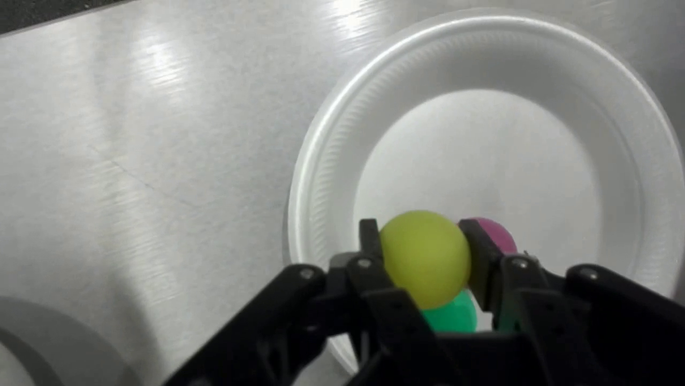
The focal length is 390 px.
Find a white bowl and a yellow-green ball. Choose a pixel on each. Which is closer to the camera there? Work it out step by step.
White bowl: pixel (495, 122), depth ≈ 22.9 cm
Yellow-green ball: pixel (426, 252), depth ≈ 14.5 cm
Compare the depths: 14.5 < 22.9
Closer: yellow-green ball
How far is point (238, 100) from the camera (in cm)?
21.7
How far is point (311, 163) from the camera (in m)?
0.199
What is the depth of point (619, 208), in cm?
23.0
